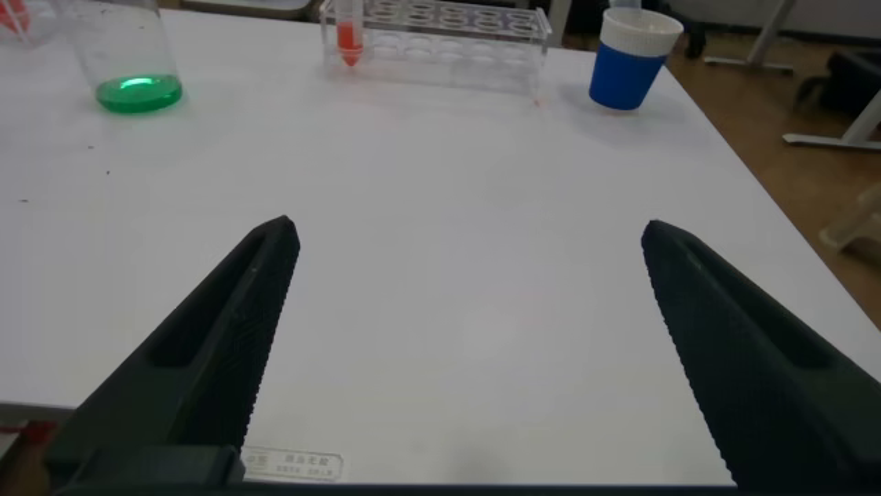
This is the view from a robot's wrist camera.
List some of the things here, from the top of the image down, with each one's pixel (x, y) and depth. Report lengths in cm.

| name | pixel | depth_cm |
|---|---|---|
| clear plastic tube rack | [427, 42] | 50.1 |
| blue and white cup | [635, 43] | 43.5 |
| glass beaker | [121, 48] | 38.0 |
| test tube | [357, 51] | 49.0 |

